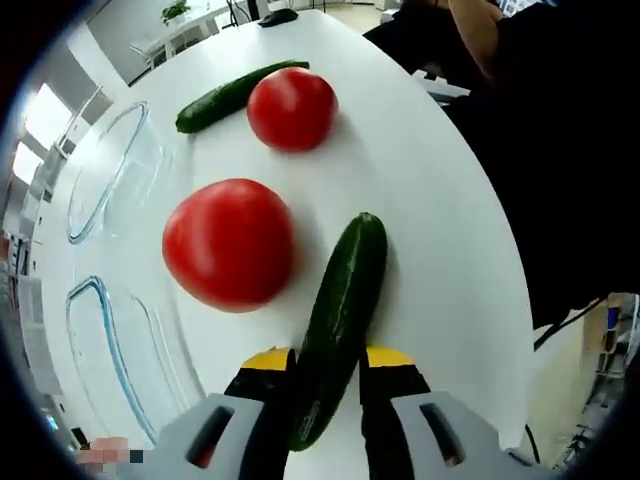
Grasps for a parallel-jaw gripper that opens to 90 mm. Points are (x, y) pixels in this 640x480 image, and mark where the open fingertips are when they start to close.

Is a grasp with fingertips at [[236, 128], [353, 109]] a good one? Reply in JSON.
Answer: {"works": true}

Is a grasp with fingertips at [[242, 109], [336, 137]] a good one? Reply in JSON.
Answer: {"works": true}

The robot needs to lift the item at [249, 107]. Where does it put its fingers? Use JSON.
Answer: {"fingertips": [[237, 129], [352, 102]]}

